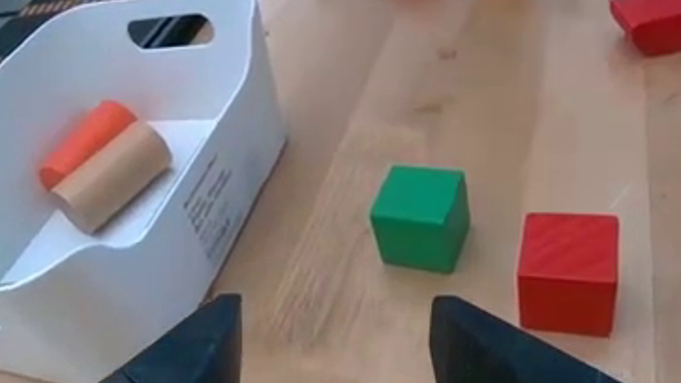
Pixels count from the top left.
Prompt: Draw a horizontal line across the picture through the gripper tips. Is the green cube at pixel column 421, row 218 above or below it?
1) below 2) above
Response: 2)

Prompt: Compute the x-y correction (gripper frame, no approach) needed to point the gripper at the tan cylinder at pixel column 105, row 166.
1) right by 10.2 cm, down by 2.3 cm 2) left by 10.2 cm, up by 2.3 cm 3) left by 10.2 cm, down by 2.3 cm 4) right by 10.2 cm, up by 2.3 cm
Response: 3)

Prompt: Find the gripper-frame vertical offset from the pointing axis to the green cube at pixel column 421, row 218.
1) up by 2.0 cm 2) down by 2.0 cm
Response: 2)

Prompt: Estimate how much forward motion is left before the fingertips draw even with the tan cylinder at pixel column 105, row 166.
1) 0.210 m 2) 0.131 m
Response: 1)

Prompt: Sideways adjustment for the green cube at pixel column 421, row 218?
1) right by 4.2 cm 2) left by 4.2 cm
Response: 1)

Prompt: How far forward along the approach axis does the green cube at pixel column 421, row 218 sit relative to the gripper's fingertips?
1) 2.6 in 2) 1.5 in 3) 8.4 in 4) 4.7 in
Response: 4)

